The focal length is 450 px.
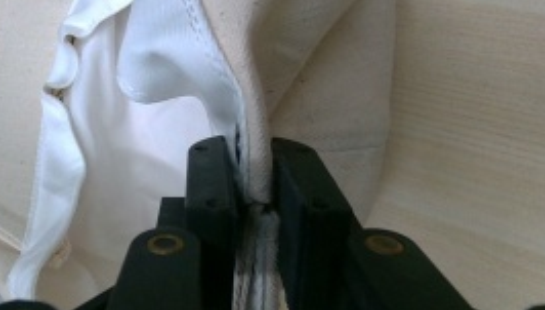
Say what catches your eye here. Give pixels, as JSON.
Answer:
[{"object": "cap", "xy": [287, 13]}]

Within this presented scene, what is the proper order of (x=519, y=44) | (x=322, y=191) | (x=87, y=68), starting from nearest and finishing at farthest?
(x=322, y=191), (x=519, y=44), (x=87, y=68)

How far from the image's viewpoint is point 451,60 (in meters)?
0.182

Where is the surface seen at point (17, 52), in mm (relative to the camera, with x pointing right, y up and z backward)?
(-157, 63, -253)

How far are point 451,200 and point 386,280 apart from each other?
0.134 meters

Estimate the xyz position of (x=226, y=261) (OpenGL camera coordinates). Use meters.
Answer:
(-0.008, -0.018, -0.076)

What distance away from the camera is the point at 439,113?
0.607ft

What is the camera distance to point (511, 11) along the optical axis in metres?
0.174

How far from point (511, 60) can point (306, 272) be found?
0.139m

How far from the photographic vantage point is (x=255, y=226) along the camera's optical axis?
0.090 metres

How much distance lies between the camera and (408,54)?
0.611 ft

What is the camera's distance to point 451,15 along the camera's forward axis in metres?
0.180

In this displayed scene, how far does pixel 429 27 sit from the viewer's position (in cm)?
18.3

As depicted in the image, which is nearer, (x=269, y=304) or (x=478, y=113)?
(x=269, y=304)

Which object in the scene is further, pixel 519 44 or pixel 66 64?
pixel 66 64

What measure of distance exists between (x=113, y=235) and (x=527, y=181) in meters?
0.188

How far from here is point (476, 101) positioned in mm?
180
